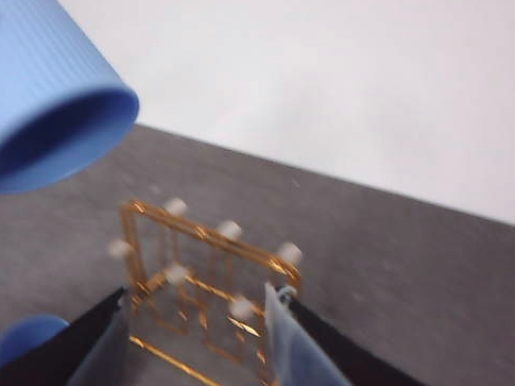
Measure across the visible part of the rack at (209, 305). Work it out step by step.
True size ≈ 19.1 cm
Opposite edges: (174, 366), (232, 220)
Size in the image = √((232 − 174)² + (366 − 220)²) = 157 px
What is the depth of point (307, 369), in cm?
10.1
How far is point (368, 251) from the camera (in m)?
0.72
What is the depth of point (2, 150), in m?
0.22
